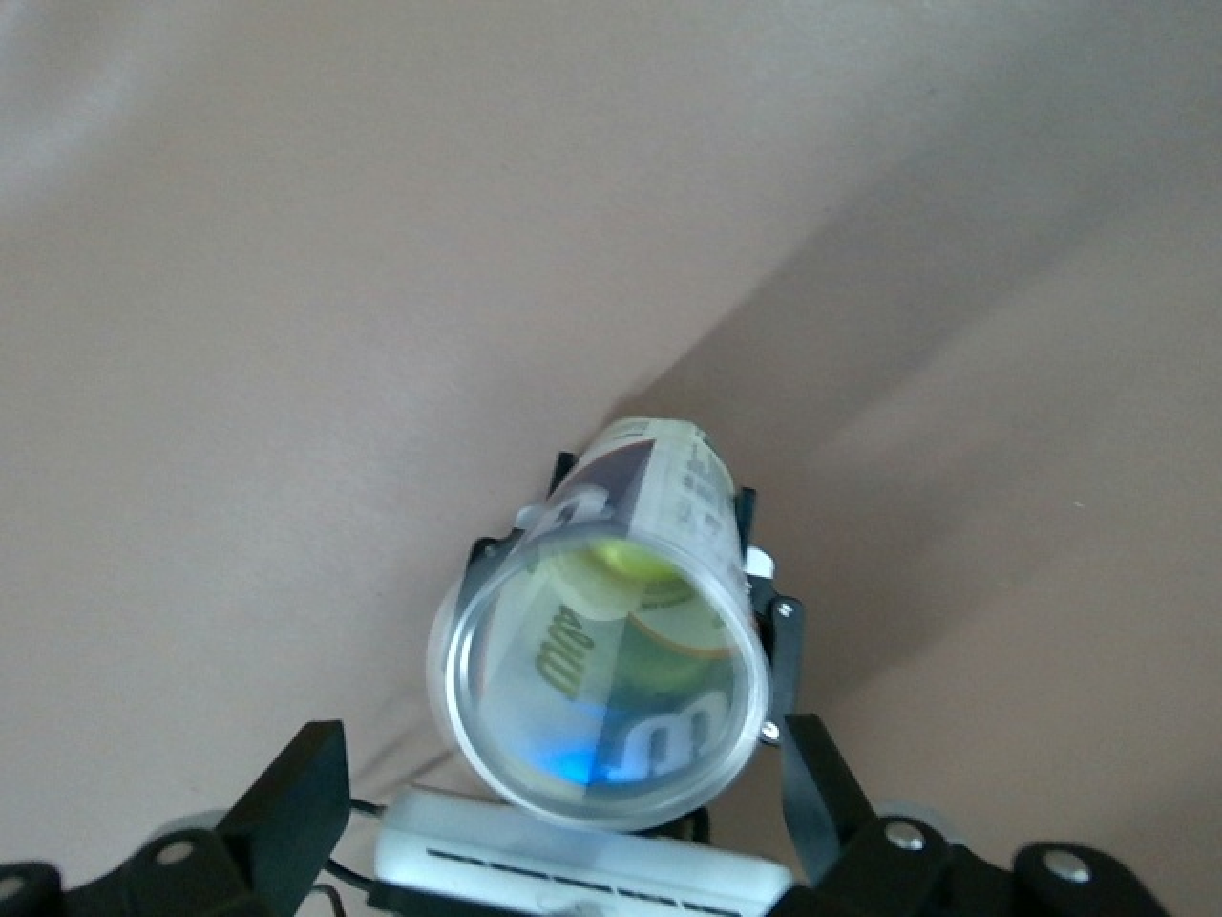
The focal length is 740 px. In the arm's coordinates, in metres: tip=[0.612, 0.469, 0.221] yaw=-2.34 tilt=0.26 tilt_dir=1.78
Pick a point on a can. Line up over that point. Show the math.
Can: pixel (659, 488)
Where the gripper would land: (652, 443)
Error right in the picture ≈ 0.017 m
Error up in the picture ≈ 0.040 m (as if seen from straight overhead; perspective puts the point's pixel below the landing spot)
Picture right, in the arm's axes = (cos(yaw), sin(yaw)) = (cos(-2.34), sin(-2.34)) = (-0.696, -0.718)
Picture up, in the arm's axes = (-sin(yaw), cos(yaw)) = (0.718, -0.696)
Move = error right × picture right + error up × picture up = 0.017 × (-0.696, -0.718) + 0.040 × (0.718, -0.696) = (0.017, -0.040) m
New position = tip + move = (0.612, 0.469) + (0.017, -0.040) = (0.629, 0.429) m
Length of the move = √(0.017² + (-0.040)²) = 0.043 m
Lined up already (within 0.02 m)? 0.043 ≥ 0.02, so no
